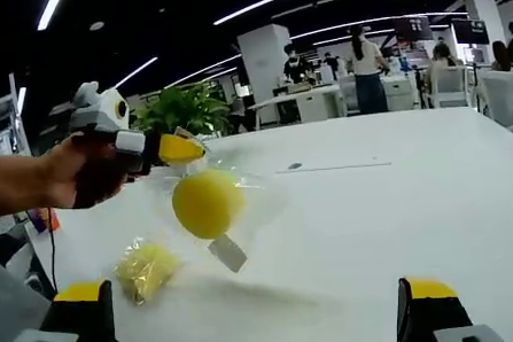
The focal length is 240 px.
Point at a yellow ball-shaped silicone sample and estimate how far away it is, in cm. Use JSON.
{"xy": [207, 202], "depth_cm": 25.2}
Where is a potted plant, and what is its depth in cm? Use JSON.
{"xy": [187, 107], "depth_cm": 81.3}
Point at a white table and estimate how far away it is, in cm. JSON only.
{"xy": [426, 204], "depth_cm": 32.1}
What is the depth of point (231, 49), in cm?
553.0
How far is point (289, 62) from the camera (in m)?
4.12
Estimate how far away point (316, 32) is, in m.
5.47
